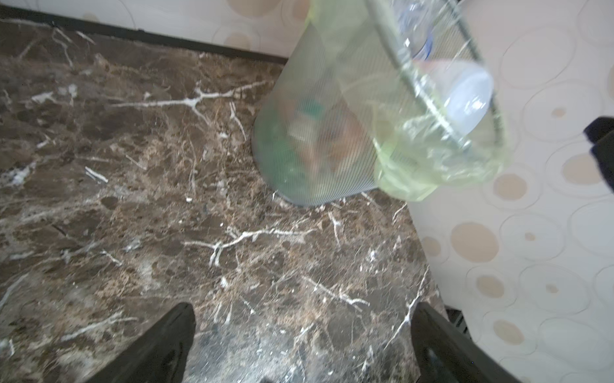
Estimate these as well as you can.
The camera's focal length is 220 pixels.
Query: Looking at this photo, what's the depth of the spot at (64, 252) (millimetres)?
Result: About 228 millimetres.
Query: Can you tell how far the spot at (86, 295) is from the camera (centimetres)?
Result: Roughly 22.9 centimetres from the viewpoint.
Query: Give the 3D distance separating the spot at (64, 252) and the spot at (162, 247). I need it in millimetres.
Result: Straight line: 89 millimetres.
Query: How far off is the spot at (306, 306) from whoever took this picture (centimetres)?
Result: 37.1 centimetres or so.
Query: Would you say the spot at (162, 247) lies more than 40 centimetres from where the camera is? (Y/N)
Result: N.
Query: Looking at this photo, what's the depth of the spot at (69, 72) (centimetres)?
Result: 26.9 centimetres from the camera.
